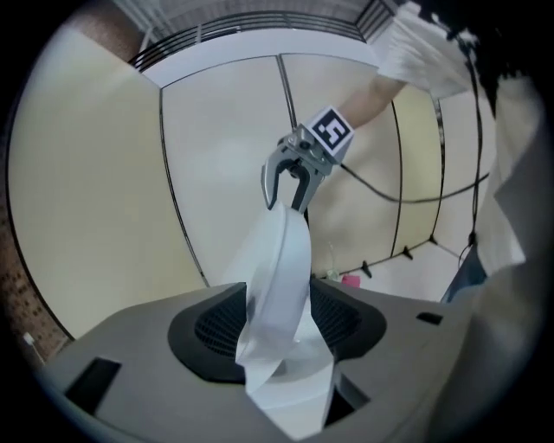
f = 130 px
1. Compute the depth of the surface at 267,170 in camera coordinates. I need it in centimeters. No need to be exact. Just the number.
19
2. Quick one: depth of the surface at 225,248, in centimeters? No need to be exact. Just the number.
88
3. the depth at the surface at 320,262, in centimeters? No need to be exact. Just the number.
101
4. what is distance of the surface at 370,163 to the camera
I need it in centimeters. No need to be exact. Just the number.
79
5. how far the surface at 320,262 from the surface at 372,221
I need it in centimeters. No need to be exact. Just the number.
54
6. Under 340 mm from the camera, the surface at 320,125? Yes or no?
yes
